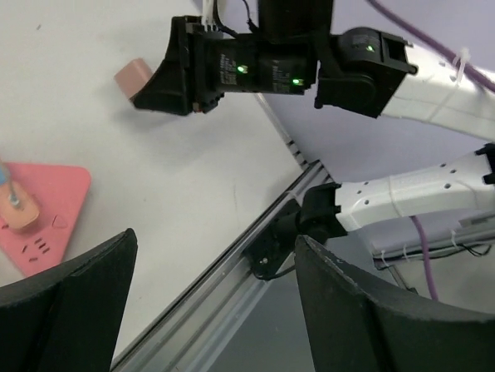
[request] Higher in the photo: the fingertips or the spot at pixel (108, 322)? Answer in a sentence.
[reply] In the photo, the fingertips appear higher than the spot at pixel (108, 322).
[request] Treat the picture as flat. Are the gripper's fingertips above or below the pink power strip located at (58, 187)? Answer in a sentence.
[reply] In the picture, the gripper's fingertips are below the pink power strip located at (58, 187).
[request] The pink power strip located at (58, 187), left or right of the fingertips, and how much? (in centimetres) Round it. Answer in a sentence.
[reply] The left-right offset of the pink power strip located at (58, 187) with respect to the end effector is 19 cm left.
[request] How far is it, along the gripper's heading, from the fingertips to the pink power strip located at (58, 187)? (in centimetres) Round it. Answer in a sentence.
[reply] The approach-axis offset between the TCP and the pink power strip located at (58, 187) is 16 cm.
